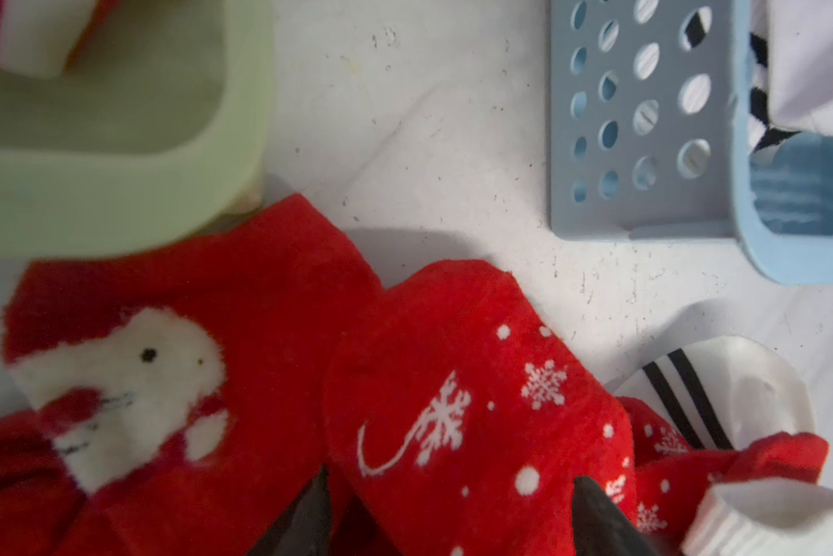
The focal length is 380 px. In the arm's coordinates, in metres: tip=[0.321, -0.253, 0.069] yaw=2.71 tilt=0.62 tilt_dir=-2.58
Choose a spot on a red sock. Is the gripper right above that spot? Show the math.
Red sock: at (450, 407)
Going straight down, the gripper lands at: (449, 487)
Error right in the picture ≈ 0.002 m
Error up in the picture ≈ 0.019 m
Picture right, in the arm's axes = (cos(yaw), sin(yaw)) = (cos(2.71), sin(2.71)) = (-0.908, 0.418)
Picture up, in the arm's axes = (-sin(yaw), cos(yaw)) = (-0.418, -0.908)
Move = error right · picture right + error up · picture up = 0.002 · (-0.908, 0.418) + 0.019 · (-0.418, -0.908) = (-0.010, -0.016) m
Goal = tip + move = (0.321, -0.253) + (-0.010, -0.016) = (0.311, -0.269) m
Distance to move = √((-0.010)² + (-0.016)²) = 0.019 m
Lined up (within 0.02 m)? 0.019 < 0.02, so yes
